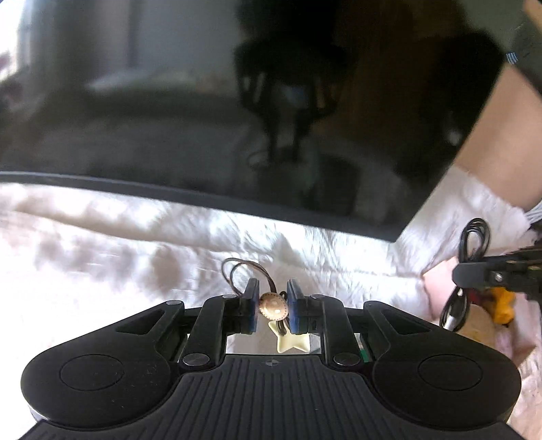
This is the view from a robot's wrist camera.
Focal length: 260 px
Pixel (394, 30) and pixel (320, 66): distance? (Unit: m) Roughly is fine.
~0.05 metres
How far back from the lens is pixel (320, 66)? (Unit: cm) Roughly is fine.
Its depth is about 13 centimetres.
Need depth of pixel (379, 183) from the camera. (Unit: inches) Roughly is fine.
The camera is 7 inches from pixel (379, 183).
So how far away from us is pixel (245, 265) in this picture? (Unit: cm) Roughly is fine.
Pixel (245, 265) sits about 26 centimetres away.
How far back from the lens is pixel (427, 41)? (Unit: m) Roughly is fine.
I'd estimate 0.10 metres.
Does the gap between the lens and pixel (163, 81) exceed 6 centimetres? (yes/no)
Yes.
